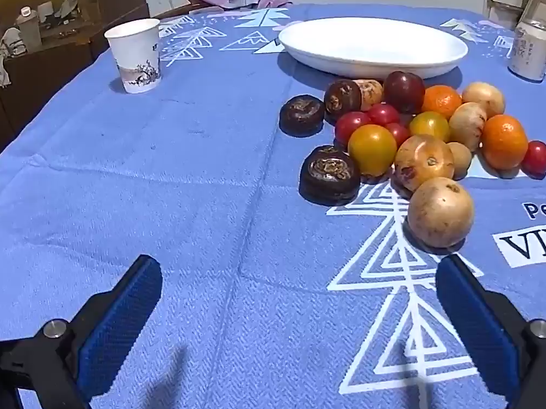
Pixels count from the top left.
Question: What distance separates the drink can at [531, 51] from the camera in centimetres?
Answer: 39.4 centimeters

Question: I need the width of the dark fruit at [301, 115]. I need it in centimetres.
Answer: 4.0 centimeters

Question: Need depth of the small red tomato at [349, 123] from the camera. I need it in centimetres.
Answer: 27.4 centimeters

